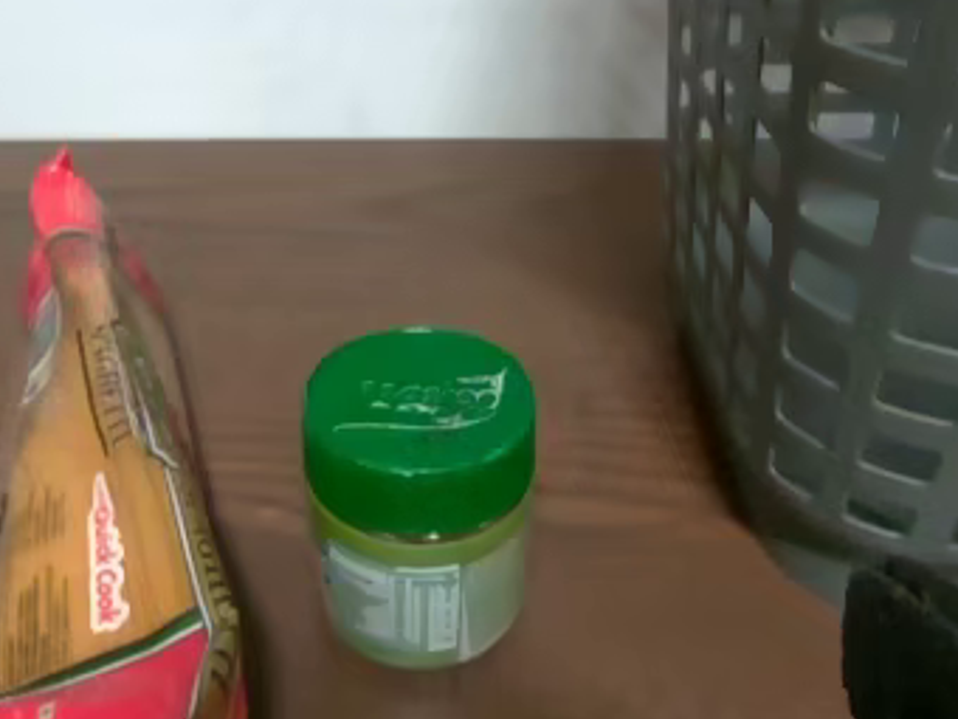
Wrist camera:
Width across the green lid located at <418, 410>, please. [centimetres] about 6.1 centimetres
